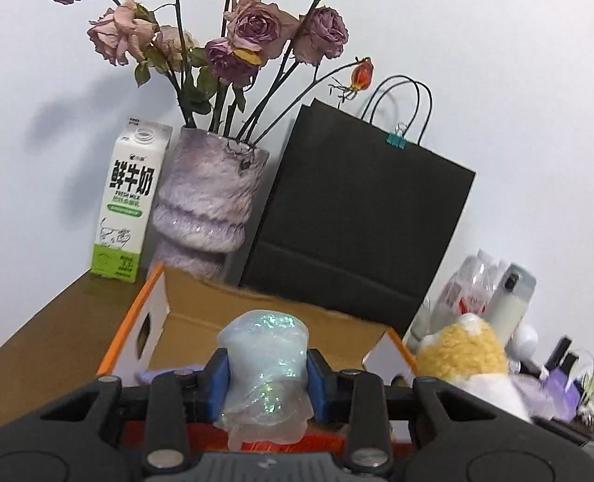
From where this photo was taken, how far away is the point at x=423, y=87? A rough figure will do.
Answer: 51 cm.
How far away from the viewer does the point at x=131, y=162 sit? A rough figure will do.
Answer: 42 cm.
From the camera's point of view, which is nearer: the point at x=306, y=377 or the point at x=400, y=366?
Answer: The point at x=306, y=377.
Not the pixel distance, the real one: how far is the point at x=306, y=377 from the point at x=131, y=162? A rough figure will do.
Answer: 40 cm.
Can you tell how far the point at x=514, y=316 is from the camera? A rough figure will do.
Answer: 46 cm.
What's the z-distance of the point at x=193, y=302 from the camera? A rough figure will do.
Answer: 43 cm.
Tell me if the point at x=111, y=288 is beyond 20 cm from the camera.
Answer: Yes.
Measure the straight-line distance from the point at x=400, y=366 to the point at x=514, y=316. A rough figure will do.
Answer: 22 cm.
